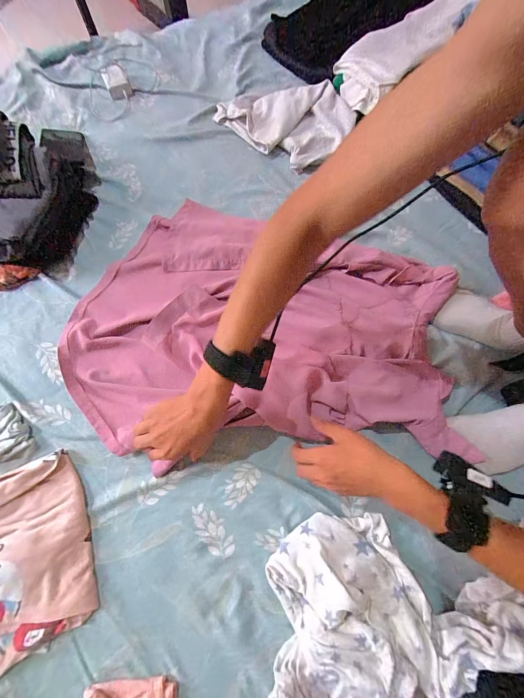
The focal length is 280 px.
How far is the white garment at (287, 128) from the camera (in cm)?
66.8
